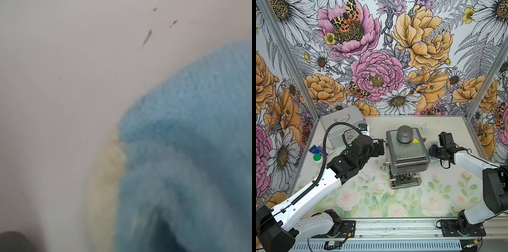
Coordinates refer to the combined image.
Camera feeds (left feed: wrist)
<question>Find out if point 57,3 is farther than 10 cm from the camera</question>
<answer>Yes.</answer>
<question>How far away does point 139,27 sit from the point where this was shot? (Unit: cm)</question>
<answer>19.2 cm.</answer>
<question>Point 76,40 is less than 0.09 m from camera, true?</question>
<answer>No.</answer>
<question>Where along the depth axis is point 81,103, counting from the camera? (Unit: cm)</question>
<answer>21.0 cm.</answer>
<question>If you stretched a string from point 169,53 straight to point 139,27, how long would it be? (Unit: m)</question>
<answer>0.024 m.</answer>
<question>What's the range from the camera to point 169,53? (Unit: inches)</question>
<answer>7.1 in.</answer>
